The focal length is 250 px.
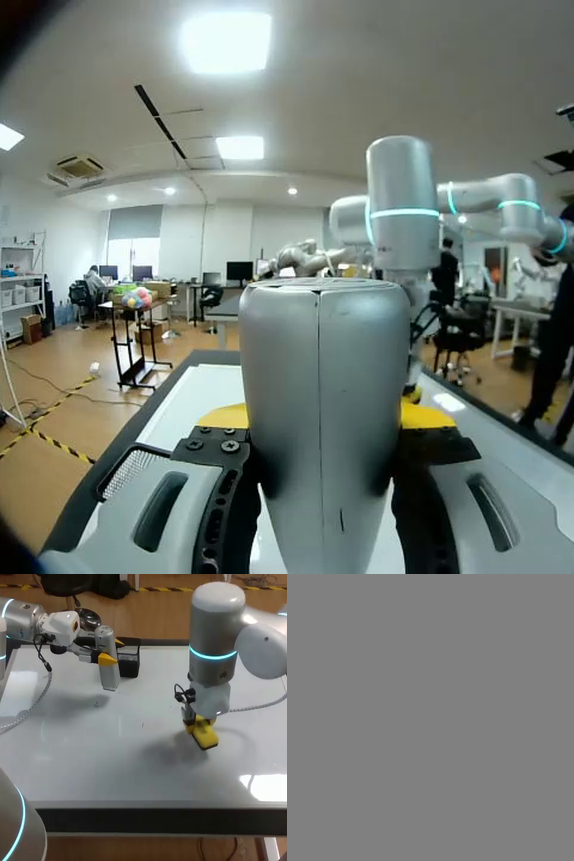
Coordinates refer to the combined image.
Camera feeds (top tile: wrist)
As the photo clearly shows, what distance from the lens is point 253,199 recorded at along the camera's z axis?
4.848 m

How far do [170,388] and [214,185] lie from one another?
4.273 meters

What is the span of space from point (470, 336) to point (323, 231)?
11.545 ft

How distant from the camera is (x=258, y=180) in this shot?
3.963 m

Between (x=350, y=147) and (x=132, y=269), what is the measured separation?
4.814 meters

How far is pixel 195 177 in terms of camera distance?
12.092 feet

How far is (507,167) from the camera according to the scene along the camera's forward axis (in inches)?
86.30

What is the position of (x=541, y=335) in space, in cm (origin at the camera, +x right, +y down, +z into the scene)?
(318.6, 60.3, 195.0)

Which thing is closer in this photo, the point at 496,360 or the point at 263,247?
the point at 496,360

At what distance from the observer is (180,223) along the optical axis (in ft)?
15.848

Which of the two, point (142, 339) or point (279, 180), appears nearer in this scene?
point (142, 339)

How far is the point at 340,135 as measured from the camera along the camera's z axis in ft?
8.336

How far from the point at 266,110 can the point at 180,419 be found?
2.659m

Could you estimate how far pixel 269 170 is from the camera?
145.43 inches

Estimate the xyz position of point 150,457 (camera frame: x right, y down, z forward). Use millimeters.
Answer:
(-199, 222, 249)

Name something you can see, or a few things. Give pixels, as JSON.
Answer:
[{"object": "probe", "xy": [324, 408]}]

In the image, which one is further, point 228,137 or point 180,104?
point 228,137

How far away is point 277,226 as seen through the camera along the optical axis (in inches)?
191.92
